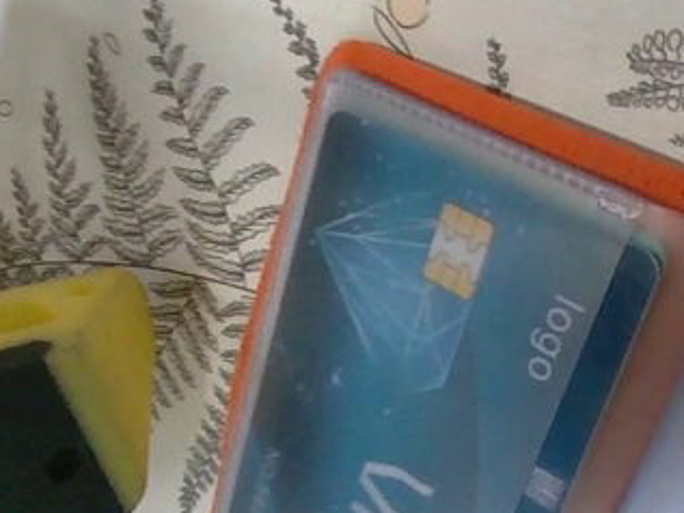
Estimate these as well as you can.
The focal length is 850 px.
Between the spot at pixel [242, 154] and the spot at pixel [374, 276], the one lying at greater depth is the spot at pixel [242, 154].
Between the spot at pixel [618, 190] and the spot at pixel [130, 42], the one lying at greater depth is the spot at pixel [130, 42].
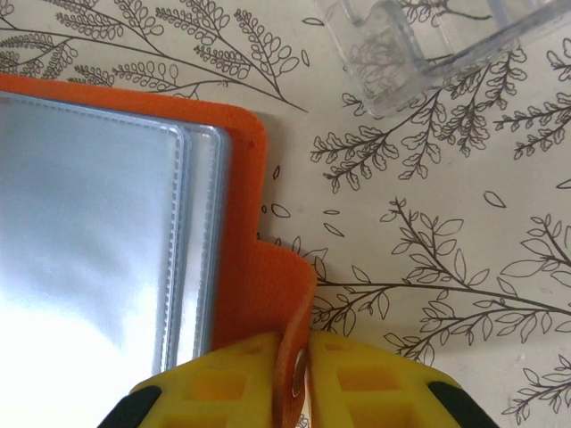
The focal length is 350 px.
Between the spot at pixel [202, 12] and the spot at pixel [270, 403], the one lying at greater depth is the spot at pixel [202, 12].
